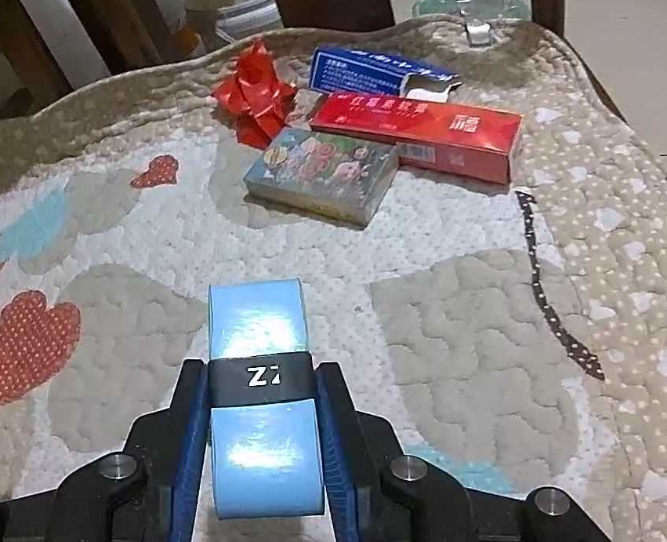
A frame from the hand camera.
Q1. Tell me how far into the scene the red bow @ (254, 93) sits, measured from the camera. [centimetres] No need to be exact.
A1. about 36cm

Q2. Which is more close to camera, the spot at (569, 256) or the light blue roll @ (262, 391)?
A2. the light blue roll @ (262, 391)

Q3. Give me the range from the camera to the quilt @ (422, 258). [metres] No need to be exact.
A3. about 0.26m

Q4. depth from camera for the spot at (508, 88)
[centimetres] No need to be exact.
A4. about 33cm

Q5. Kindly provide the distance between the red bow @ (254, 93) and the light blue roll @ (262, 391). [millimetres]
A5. about 307mm

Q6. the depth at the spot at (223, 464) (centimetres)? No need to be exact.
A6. about 10cm

